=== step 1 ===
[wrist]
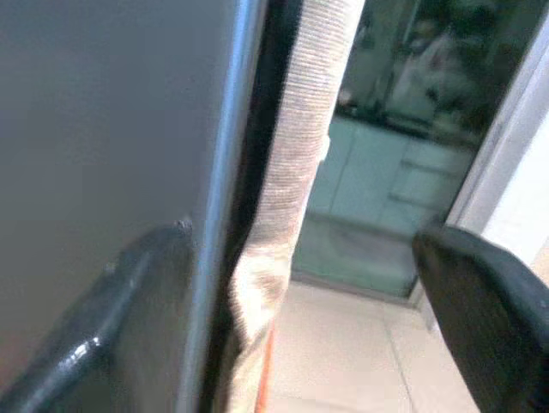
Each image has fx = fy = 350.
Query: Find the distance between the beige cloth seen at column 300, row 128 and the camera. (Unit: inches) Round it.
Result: 5 inches
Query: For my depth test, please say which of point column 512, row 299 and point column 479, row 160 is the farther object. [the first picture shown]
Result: Point column 479, row 160
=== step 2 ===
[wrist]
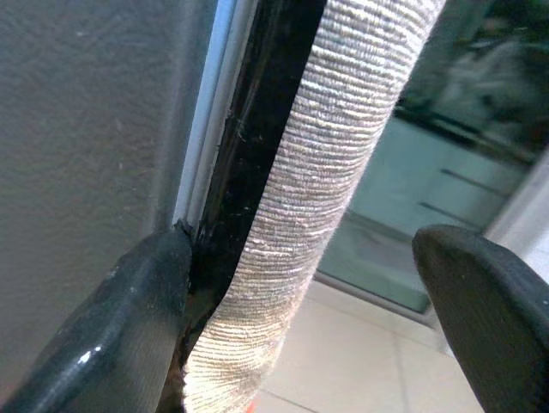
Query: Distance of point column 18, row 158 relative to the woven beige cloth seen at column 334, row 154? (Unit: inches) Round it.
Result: 3 inches
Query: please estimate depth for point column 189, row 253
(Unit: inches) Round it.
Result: 4 inches
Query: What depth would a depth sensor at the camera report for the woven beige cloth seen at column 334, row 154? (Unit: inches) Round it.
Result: 3 inches
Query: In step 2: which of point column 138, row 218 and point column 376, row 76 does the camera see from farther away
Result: Point column 138, row 218
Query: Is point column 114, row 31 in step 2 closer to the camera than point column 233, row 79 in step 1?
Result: Yes
